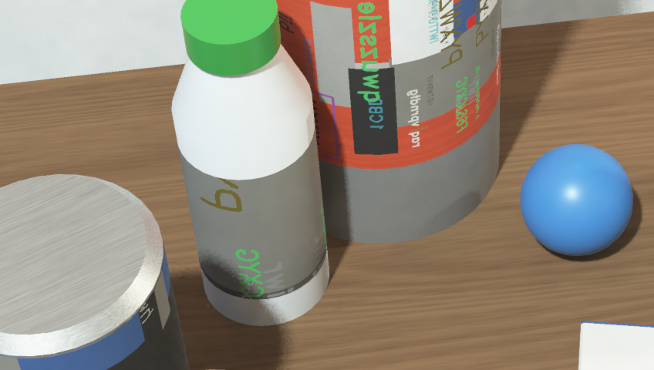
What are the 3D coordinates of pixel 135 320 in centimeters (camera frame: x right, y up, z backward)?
(-5.2, -3.7, -46.3)

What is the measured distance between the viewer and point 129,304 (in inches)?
18.14

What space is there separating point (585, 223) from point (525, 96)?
97 millimetres

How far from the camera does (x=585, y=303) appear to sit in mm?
603

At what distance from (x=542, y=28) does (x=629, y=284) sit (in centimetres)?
13.8

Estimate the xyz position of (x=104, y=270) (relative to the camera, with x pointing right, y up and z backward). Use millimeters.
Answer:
(-61, -23, -466)

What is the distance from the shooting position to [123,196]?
19.09 inches

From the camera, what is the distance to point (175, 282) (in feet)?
2.039

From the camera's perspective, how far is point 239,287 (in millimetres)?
591

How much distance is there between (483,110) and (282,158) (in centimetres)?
9.1

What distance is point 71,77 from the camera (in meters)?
0.699

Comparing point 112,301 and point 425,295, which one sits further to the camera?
point 425,295

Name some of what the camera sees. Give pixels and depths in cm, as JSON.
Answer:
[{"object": "ball", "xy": [576, 200], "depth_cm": 59.0}]

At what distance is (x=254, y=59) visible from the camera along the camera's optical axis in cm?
52.5

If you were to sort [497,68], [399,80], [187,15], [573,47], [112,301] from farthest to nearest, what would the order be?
[573,47] > [497,68] > [399,80] > [187,15] > [112,301]

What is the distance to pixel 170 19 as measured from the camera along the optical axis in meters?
0.777

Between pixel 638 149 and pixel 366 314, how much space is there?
129 mm

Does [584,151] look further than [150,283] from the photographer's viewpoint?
Yes
